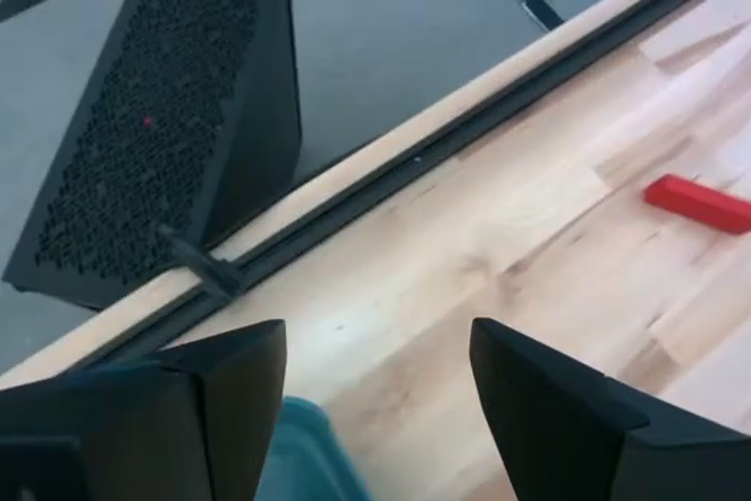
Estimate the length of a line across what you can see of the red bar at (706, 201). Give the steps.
Actual size ~ 2.7 cm
Edge pixels: (699, 222), (711, 189)
Apparent size = sqrt((711 - 699)**2 + (222 - 189)**2) = 35 px
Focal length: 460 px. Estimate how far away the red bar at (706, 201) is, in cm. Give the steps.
Distance = focal length * actual size / apparent size = 460 * 2.7 / 35 = 35.5 cm
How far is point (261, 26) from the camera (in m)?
0.71
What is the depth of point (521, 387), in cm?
8.2
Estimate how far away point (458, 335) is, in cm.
32.5
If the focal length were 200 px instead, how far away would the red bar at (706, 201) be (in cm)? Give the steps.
Distance = focal length * actual size / apparent size = 200 * 2.7 / 35 = 15.4 cm
